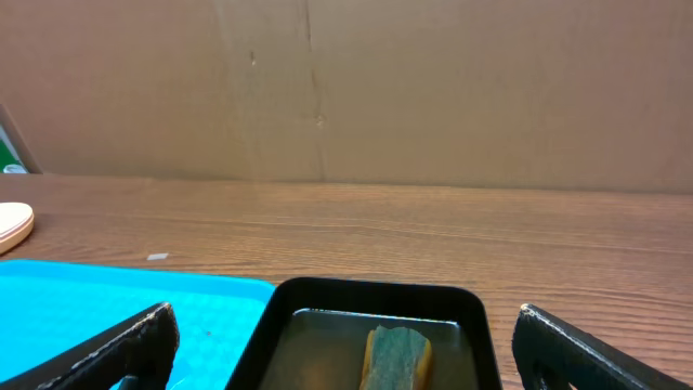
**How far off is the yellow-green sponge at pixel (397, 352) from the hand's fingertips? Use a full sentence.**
Right now, the yellow-green sponge at pixel (397, 352) is 19.4 cm from the gripper tips.

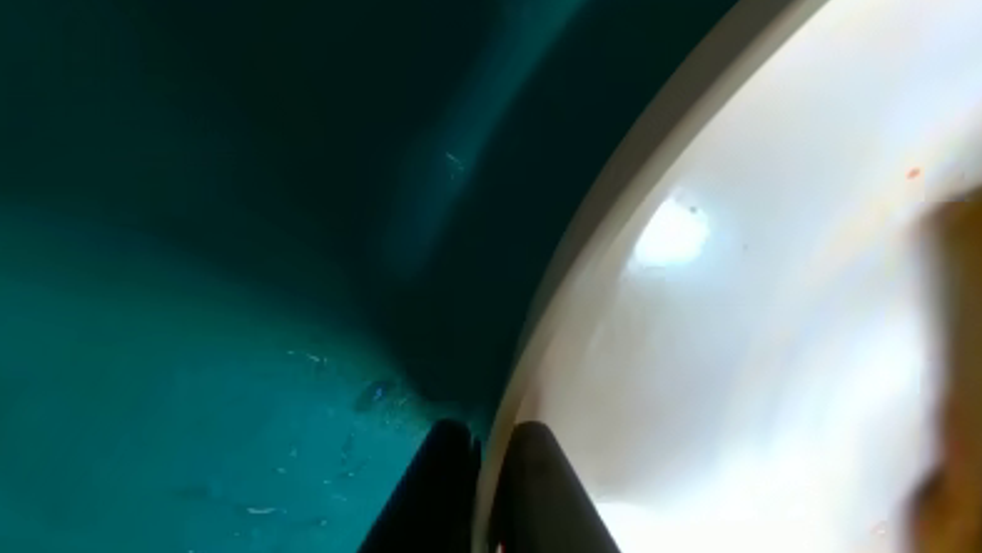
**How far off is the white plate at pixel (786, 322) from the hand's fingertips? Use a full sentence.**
Right now, the white plate at pixel (786, 322) is 4.1 cm from the gripper tips.

